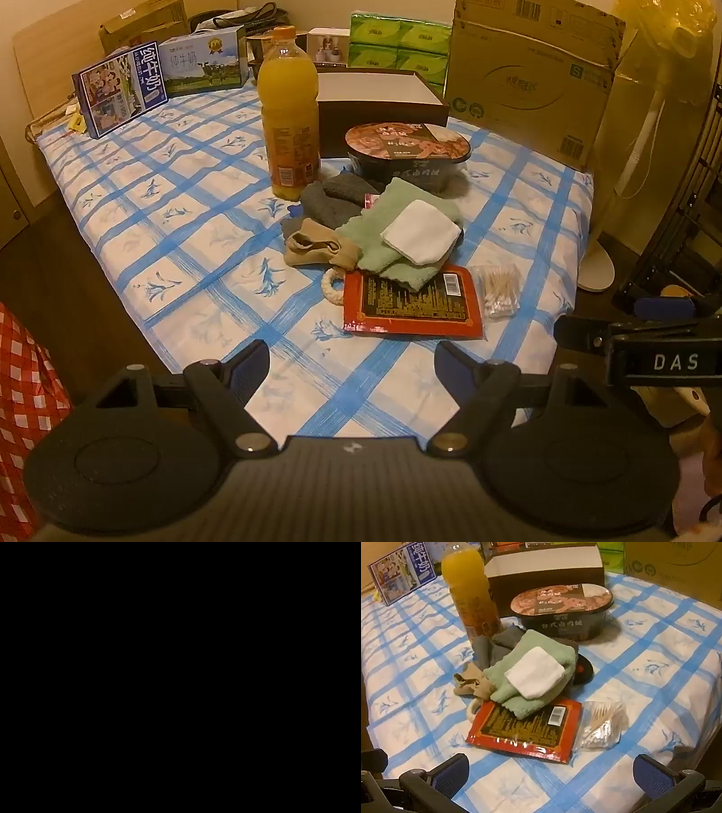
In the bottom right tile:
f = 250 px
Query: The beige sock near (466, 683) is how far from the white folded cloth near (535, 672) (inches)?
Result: Just about 5.5 inches.
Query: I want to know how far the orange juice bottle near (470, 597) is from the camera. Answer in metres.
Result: It's 0.468 metres away.
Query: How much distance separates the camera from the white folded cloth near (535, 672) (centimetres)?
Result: Roughly 38.2 centimetres.
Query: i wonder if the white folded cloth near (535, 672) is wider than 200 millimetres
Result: nope
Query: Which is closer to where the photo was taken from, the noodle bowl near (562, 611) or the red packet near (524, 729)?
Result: The red packet is closer to the camera.
